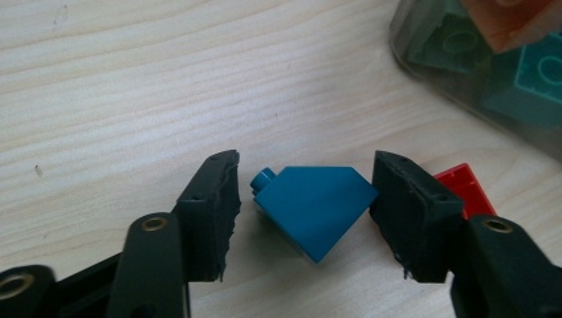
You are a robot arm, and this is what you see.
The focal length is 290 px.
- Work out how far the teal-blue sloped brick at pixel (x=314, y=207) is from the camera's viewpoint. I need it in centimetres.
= 8.2
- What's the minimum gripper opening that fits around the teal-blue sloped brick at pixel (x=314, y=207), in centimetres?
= 2.4
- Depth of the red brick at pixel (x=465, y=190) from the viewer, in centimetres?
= 10.9
